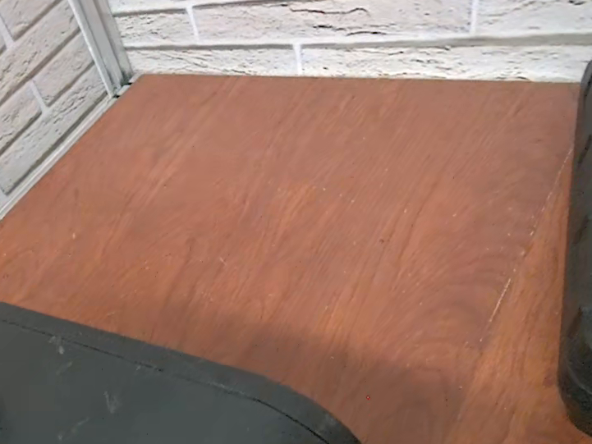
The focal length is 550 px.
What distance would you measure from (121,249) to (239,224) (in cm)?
11.6

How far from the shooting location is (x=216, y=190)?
1.809ft

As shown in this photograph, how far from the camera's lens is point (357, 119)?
585 millimetres

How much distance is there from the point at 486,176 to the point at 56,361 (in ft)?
1.272

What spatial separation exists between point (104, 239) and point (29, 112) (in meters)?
0.305

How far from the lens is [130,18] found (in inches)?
31.20

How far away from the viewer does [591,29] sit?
1.814 ft

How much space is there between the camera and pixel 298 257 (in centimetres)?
46.2

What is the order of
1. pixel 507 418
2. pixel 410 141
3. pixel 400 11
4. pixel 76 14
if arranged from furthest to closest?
pixel 76 14 > pixel 400 11 > pixel 410 141 > pixel 507 418

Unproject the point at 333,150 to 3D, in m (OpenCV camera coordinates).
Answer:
(0.027, -0.059, 0.558)

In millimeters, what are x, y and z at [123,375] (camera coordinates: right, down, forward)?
(-60, 49, 179)

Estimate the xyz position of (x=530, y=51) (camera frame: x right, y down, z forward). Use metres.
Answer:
(0.194, -0.133, 0.585)

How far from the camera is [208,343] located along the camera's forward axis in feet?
1.347

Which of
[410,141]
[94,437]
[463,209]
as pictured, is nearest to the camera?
[94,437]

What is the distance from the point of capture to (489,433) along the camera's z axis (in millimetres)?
332

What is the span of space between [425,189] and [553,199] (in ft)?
0.282

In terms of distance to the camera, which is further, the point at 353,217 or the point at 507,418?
the point at 353,217

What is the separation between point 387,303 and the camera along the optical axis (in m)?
0.413

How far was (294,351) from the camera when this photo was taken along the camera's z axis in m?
0.394

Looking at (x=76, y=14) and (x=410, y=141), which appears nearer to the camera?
(x=410, y=141)

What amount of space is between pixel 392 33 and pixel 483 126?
0.156 m

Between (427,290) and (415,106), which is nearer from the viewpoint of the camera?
(427,290)

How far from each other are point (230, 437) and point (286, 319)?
25.7 centimetres
